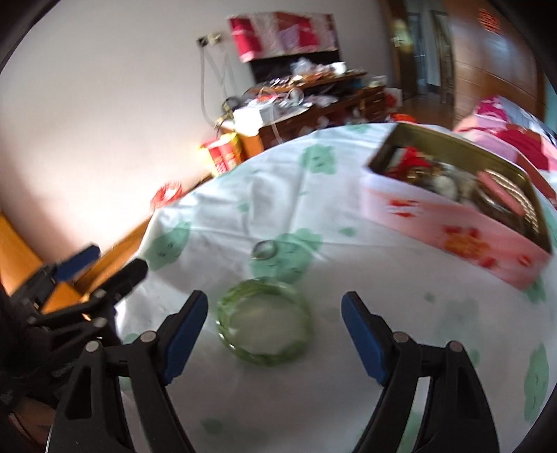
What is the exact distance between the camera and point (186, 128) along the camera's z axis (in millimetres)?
1166

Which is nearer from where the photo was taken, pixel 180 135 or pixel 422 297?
pixel 422 297

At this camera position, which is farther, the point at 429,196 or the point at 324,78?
the point at 324,78

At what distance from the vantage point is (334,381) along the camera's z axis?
0.326ft

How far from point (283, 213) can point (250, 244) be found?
0.148 ft

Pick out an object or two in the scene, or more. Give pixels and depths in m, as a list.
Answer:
- white sheet (348, 251): 0.159 m

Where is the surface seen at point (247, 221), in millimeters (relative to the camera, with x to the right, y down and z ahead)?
(-23, -15, 203)

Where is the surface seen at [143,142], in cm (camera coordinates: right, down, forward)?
(-79.2, -59.1, 105.7)

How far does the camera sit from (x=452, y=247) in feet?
0.406

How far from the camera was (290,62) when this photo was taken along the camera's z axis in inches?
44.00

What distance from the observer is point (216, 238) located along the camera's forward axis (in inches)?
7.71

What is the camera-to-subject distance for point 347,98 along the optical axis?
1.225 meters

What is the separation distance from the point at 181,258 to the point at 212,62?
1.413m

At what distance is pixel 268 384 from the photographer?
106mm

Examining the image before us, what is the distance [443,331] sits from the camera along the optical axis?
96 mm

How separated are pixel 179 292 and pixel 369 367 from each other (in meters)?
0.149

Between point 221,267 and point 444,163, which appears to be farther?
point 444,163

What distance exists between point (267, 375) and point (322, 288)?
0.070 meters
